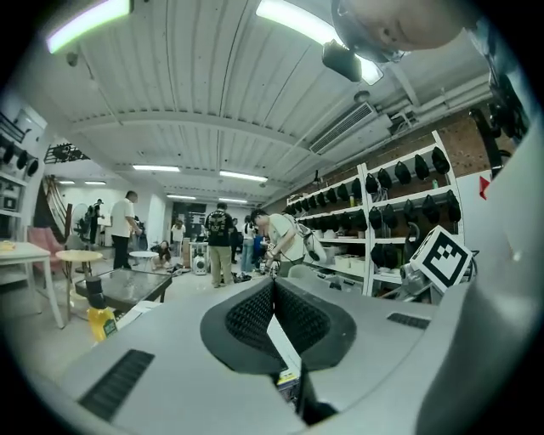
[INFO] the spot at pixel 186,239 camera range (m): 3.28
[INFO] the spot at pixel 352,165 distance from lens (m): 2.31
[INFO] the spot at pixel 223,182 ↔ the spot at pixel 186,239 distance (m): 2.28
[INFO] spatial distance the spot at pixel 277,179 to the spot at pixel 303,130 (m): 2.37
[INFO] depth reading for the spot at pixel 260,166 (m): 3.49
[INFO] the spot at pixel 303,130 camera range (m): 2.11
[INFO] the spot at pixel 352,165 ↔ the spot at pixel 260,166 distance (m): 2.33
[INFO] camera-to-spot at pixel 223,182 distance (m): 4.36
